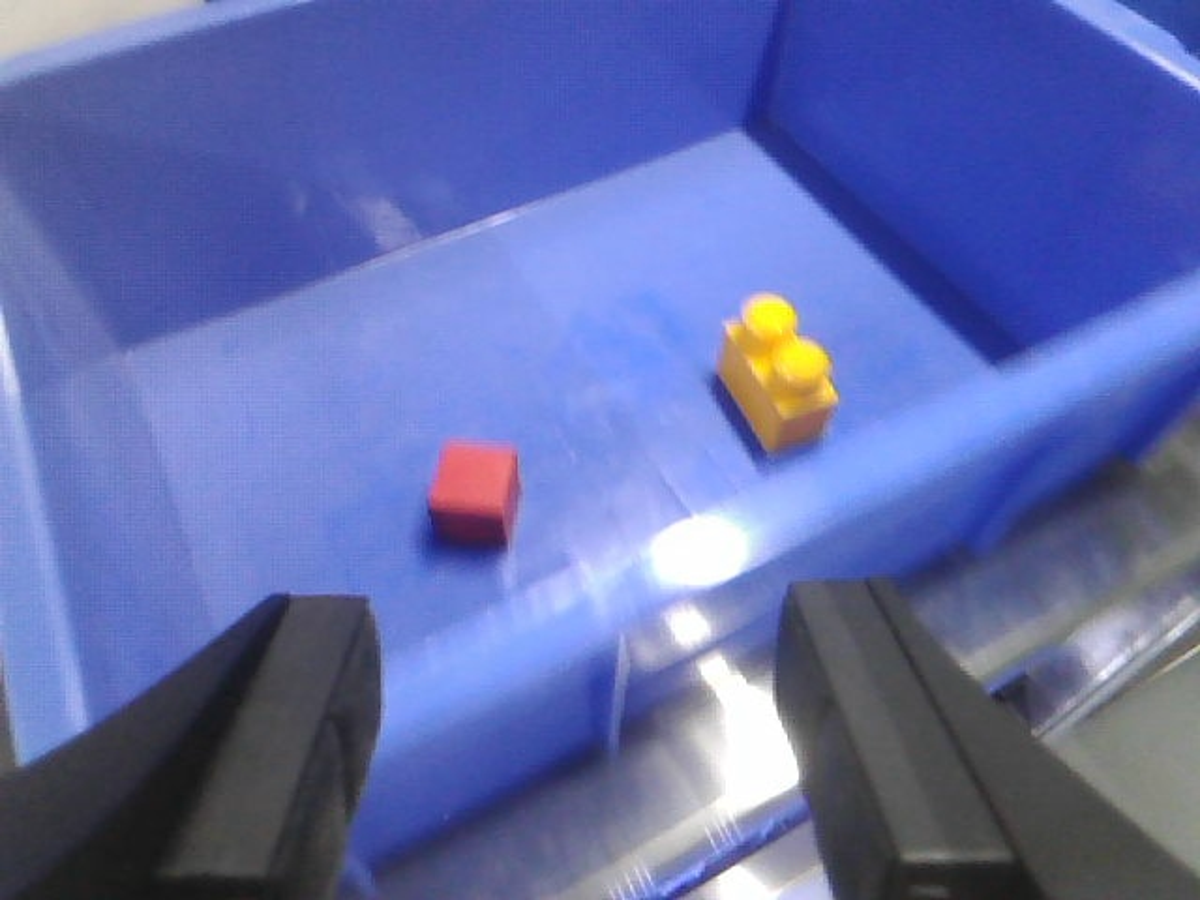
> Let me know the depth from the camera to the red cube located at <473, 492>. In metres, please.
That's 0.407 metres.
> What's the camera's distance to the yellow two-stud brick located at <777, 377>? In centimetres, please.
Somewhere near 43.4 centimetres.
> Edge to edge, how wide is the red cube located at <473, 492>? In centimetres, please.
3.8 centimetres
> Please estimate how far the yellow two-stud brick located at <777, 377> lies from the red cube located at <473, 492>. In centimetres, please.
Roughly 15.1 centimetres.
